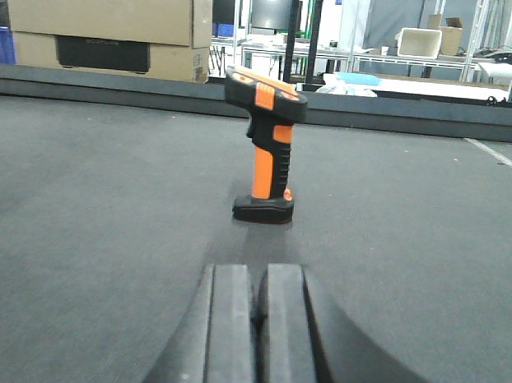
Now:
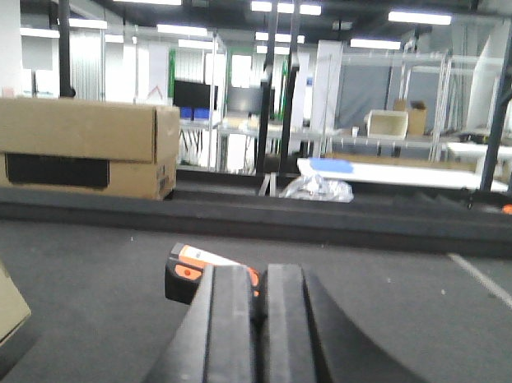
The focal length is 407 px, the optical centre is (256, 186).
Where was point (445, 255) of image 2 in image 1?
[462, 139]
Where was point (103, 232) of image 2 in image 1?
[147, 111]
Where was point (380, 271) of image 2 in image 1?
[399, 145]
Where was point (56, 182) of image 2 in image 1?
[102, 66]
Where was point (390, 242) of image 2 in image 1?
[411, 126]
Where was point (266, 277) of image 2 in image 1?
on the gripper
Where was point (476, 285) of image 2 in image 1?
[487, 157]
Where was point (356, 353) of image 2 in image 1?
on the gripper
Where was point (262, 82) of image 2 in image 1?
out of view
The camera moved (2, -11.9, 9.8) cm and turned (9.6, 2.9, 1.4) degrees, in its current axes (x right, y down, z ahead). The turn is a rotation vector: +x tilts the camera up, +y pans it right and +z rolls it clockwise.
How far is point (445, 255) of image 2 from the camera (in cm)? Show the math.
Match in image 1: (462, 139)
Lens distortion: small
With the camera's turn undone = (462, 139) rotated by (-9.6, -2.9, -1.4) degrees = (435, 203)
Disparity in y = 203 − 255 = -52 px
Pixels from centre = 203 − 186 = 17 px
Depth = (focal length × move down − pixels from centre × move ahead) / disparity = (407 × (-11.9) − 17 × 9.8) / (-52) = (-4843.3 − 166.6) / (-52) = -5009.9 / (-52) = 96.3 cm
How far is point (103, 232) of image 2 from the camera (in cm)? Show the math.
Match in image 1: (147, 111)
Lens distortion: small
With the camera's turn undone = (147, 111) rotated by (-9.6, -2.9, -1.4) degrees = (126, 182)
Disparity in y = 182 − 232 = -50 px
Pixels from centre = 182 − 186 = -4 px
Depth = (focal length × move down − pixels from centre × move ahead) / disparity = (407 × (-11.9) − (-4) × 9.8) / (-50) = (-4843.3 − (-39.2)) / (-50) = -4804.1 / (-50) = 96.1 cm
